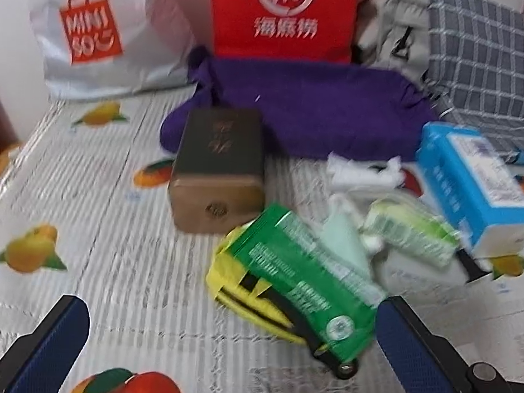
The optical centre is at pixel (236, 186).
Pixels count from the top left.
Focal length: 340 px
Q1. Please state where the green foil snack packet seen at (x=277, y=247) is relative to the camera as three numbers (x, y, z) in inches, using axes x right, y down, z forward.
A1. [1.3, 1.4, 9.9]

